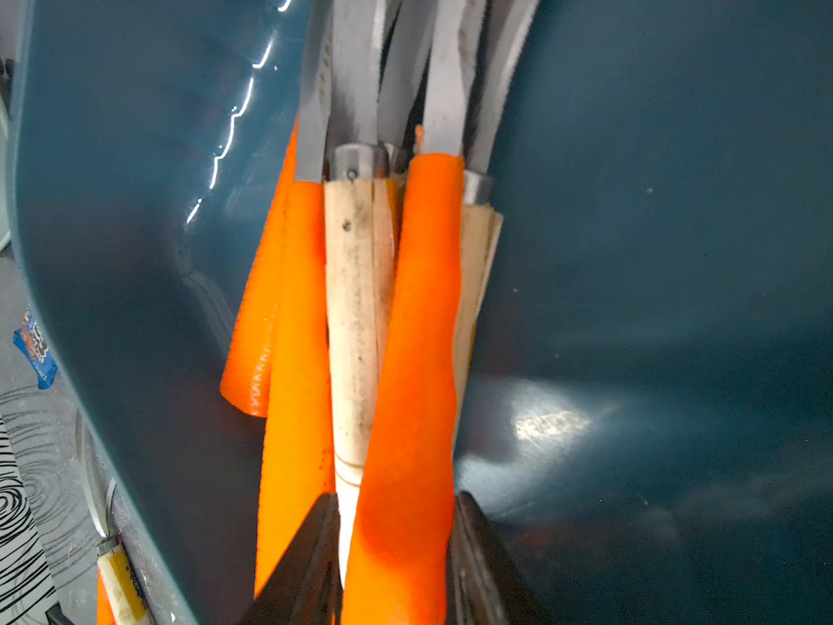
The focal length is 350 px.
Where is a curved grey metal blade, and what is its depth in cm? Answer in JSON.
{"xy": [454, 72], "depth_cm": 8.8}
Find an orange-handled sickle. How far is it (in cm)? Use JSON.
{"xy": [395, 584], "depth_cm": 8.2}
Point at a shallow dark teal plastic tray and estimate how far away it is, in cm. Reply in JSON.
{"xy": [680, 461], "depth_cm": 10.1}
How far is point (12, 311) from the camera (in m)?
0.38
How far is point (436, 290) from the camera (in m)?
0.09
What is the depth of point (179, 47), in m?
0.13
